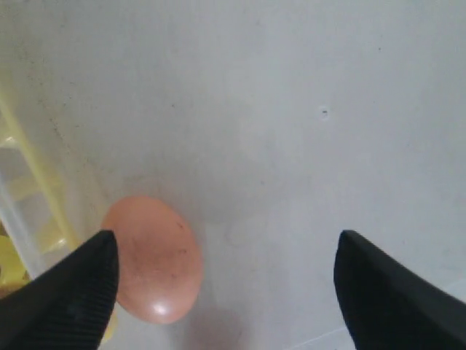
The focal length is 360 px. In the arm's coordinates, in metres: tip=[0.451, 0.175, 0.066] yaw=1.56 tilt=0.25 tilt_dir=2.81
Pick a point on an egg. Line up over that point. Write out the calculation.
Egg: pixel (157, 262)
Where the gripper would land: (218, 209)
Error right in the image ~ -0.026 m
Error up in the image ~ -0.010 m
Image right, in the arm's axes = (cos(yaw), sin(yaw)) = (cos(1.56), sin(1.56)) = (0.011, 1.000)
Image up, in the arm's axes = (-sin(yaw), cos(yaw)) = (-1.000, 0.011)
Move = error right * image right + error up * image up = -0.026 * (0.011, 1.000) + (-0.010) * (-1.000, 0.011) = (0.010, -0.026) m
New position = tip + move = (0.451, 0.175) + (0.010, -0.026) = (0.461, 0.149) m
Distance to move = sqrt(0.010**2 + (-0.026)**2) = 0.028 m
Lined up to begin with (within 0.02 m)? 0.028 >= 0.02, so no
